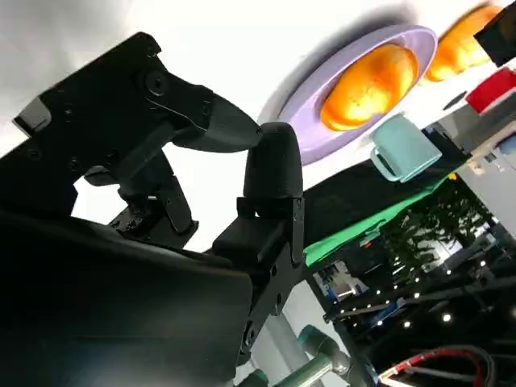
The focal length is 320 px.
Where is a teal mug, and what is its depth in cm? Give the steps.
Position in the image: (404, 152)
Edges: (379, 170), (420, 131)
Span in pixels = √((420 - 379)² + (170 - 131)²) = 57 px
Physical span ≈ 9.1 cm
Distance from the camera = focal length · physical span / span in pixels = 320 · 9.1 / 57 = 51.1 cm
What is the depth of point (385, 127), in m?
0.524
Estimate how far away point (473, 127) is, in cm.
186.0
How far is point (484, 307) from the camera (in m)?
4.075
